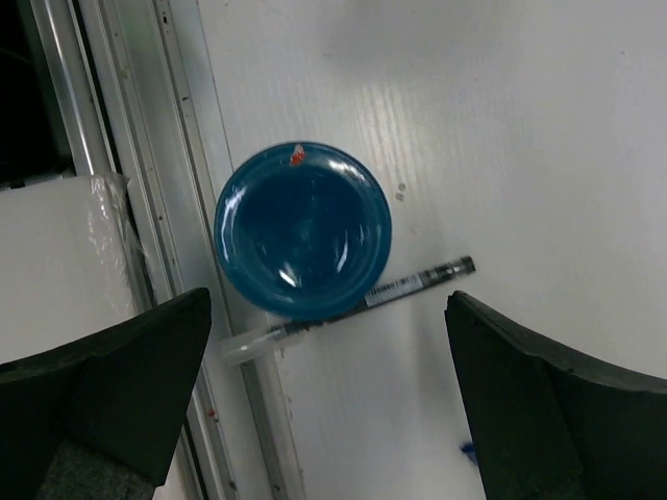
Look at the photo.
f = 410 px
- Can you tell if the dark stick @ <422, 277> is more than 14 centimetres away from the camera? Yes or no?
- yes
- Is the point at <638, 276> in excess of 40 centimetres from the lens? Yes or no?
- no
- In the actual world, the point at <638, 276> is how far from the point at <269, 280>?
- ~18.8 centimetres
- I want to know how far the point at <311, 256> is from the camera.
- ~15.2 centimetres
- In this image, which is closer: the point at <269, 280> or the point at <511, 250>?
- the point at <269, 280>
